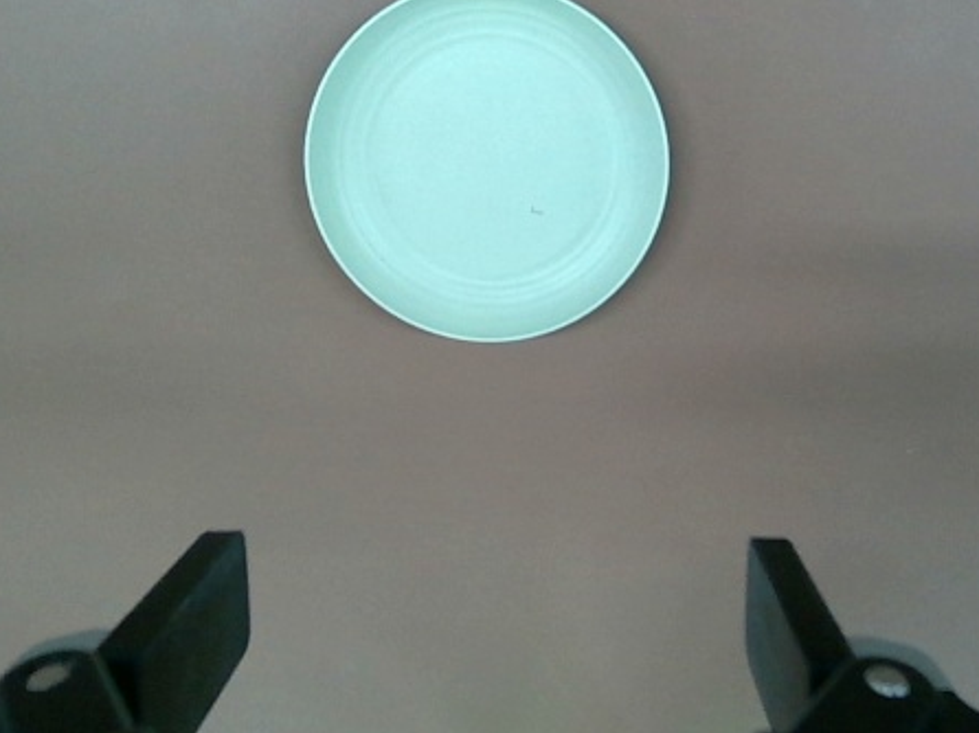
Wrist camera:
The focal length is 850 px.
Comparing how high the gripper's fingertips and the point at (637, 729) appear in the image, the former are higher.
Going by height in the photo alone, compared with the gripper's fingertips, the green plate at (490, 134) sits higher.
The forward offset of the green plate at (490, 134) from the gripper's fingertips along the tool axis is 39 cm.
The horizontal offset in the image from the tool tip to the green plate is 3 cm left.
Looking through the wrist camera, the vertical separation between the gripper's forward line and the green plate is 9 cm up.
